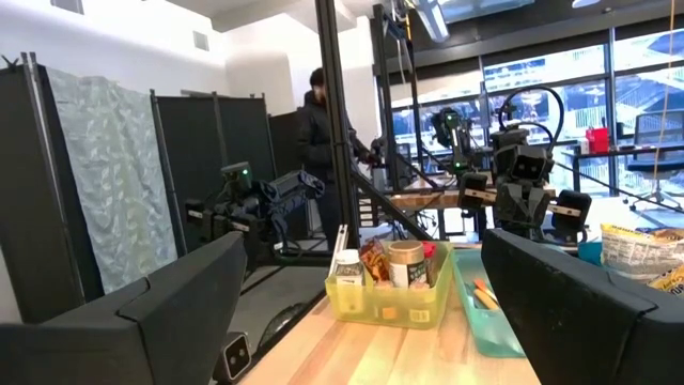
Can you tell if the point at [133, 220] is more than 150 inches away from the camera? No.
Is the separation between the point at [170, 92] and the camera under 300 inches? Yes.
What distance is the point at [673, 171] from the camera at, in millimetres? 3778 millimetres.
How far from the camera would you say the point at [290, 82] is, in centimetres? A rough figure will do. It's about 427 centimetres away.
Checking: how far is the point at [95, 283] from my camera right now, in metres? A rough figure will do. Approximately 2.07 metres.
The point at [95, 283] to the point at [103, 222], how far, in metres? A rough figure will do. Roughly 0.37 metres.
